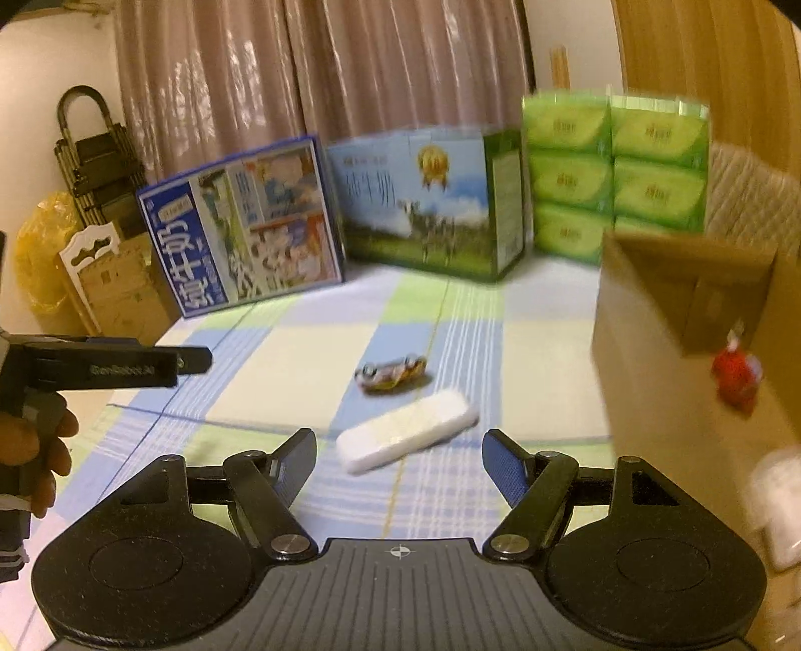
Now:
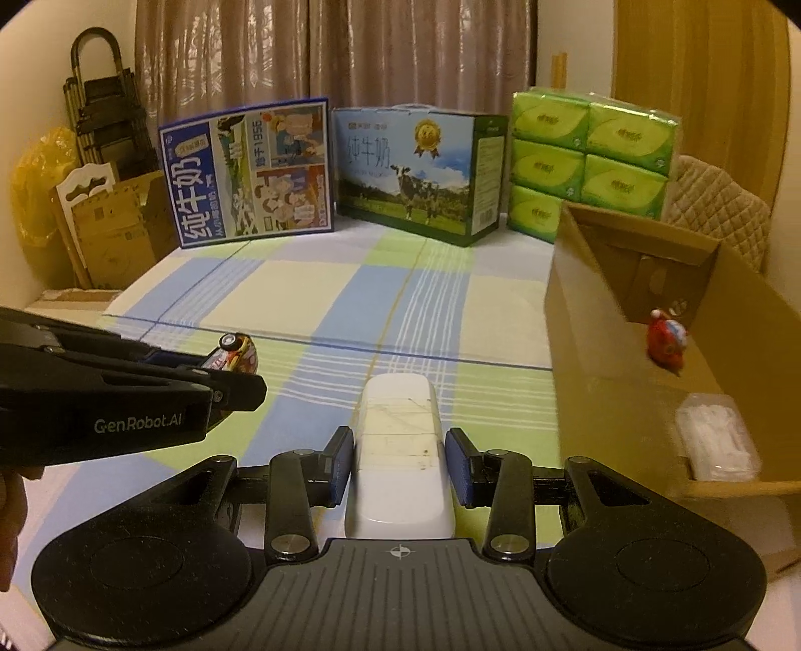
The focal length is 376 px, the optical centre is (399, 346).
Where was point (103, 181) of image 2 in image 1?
[107, 241]
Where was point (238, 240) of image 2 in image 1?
[242, 304]
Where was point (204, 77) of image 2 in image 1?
[195, 124]
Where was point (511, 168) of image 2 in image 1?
[532, 186]
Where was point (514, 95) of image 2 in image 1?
[523, 104]
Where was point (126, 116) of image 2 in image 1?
[124, 172]
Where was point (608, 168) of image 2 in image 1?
[640, 173]
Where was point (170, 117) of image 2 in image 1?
[167, 169]
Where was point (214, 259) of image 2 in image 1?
[218, 330]
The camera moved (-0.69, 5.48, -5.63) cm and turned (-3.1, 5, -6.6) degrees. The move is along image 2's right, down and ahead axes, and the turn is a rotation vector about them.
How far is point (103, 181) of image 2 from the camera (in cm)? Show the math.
Same point in image 1: (107, 241)
Lens distortion: too large to triangulate
Estimated depth ≈ 107.1 cm
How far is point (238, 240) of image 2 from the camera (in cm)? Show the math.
Same point in image 1: (242, 304)
Lens distortion: too large to triangulate
Estimated depth ≈ 57.2 cm
